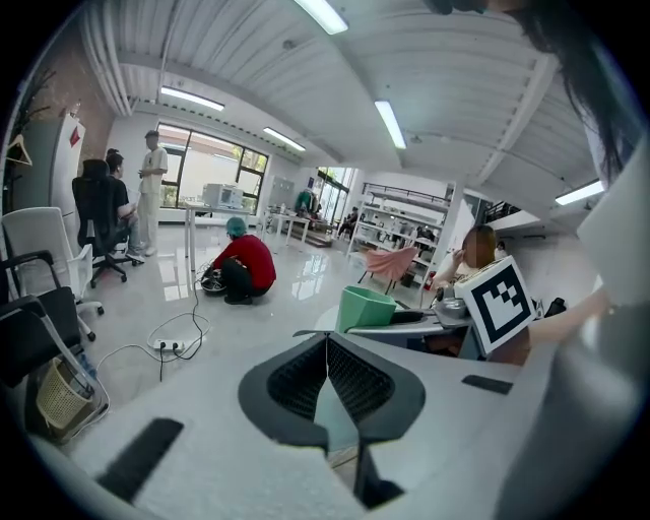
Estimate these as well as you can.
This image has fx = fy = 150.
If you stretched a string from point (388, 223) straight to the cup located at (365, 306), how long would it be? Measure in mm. 3743 mm
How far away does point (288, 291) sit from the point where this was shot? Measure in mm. 1737 mm
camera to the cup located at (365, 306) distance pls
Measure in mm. 152 mm
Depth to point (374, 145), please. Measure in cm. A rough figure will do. 290 cm
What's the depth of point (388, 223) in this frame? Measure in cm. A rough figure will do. 347 cm
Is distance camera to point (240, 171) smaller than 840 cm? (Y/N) Y
